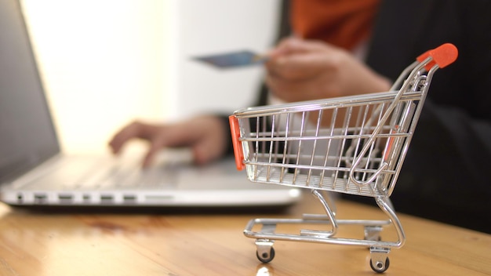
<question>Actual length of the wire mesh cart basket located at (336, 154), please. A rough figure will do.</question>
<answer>approx. 141mm</answer>
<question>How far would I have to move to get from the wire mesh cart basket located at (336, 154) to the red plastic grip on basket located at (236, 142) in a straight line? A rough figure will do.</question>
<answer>approx. 56mm</answer>
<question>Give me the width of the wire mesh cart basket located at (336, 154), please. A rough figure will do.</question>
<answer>approx. 91mm</answer>
